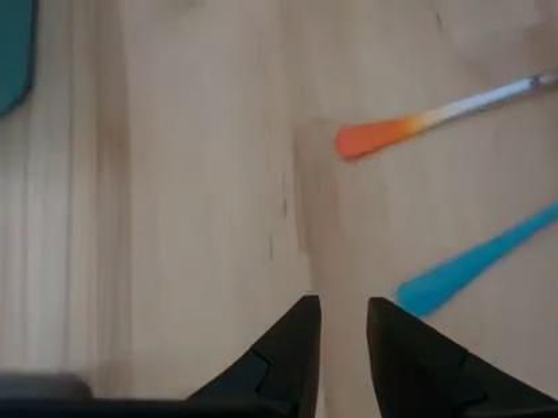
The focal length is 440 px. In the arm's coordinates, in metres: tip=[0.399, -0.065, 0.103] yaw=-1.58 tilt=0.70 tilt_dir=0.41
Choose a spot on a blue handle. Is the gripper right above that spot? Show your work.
Blue handle: at (429, 290)
Where the gripper would land: (404, 345)
Error right in the image ~ 0.014 m
Error up in the image ~ 0.024 m
Image right, in the arm's axes = (cos(yaw), sin(yaw)) = (cos(-1.58), sin(-1.58)) = (-0.009, -1.000)
Image up, in the arm's axes = (-sin(yaw), cos(yaw)) = (1.000, -0.009)
Move = error right * image right + error up * image up = 0.014 * (-0.009, -1.000) + 0.024 * (1.000, -0.009) = (0.024, -0.014) m
Target = tip + move = (0.399, -0.065) + (0.024, -0.014) = (0.423, -0.079) m
Length of the move = sqrt(0.024**2 + (-0.014)**2) = 0.028 m
Lined up (within 0.02 m)? 0.028 >= 0.02, so no
